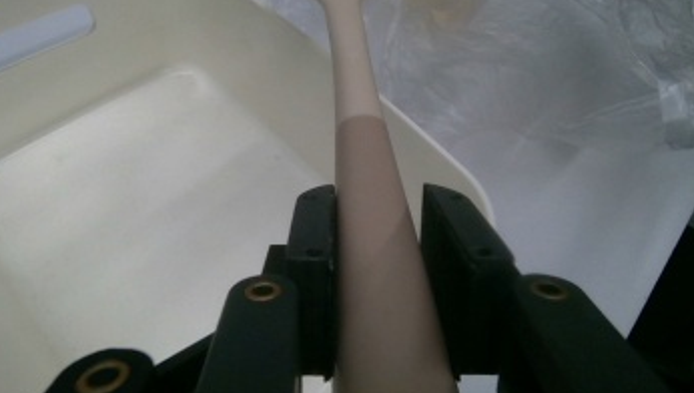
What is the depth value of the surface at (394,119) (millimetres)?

221 mm.

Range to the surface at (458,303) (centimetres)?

8.0 cm.

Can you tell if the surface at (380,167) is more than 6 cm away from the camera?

Yes.

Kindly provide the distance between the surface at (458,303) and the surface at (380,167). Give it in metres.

0.052 m.

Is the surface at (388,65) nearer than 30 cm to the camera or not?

No.

